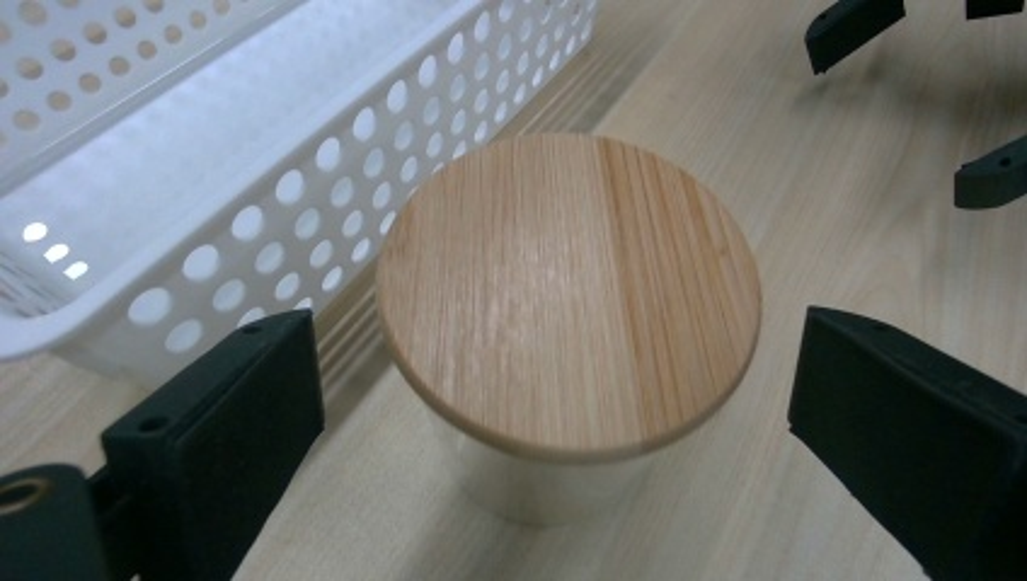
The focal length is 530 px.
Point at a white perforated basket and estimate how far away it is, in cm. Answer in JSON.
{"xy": [301, 182], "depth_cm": 13.6}
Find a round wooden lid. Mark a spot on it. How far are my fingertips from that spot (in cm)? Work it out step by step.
Where the fingertips would meet: at (558, 325), depth ≈ 11.4 cm
Round wooden lid: at (565, 311), depth ≈ 8.9 cm
Forward = object depth − fingertip depth = 8.9 − 11.4 = -2.5 cm
Right of the fingertips ≈ -0.1 cm
Down from the fingertips ≈ -0.4 cm
Straight-line distance = √(forward² + right² + down²) = √((-2.5)² + (-0.1)² + (-0.4)²) = 2.5 cm
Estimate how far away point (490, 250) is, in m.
0.10
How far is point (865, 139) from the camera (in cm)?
23.5
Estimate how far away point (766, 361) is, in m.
0.18
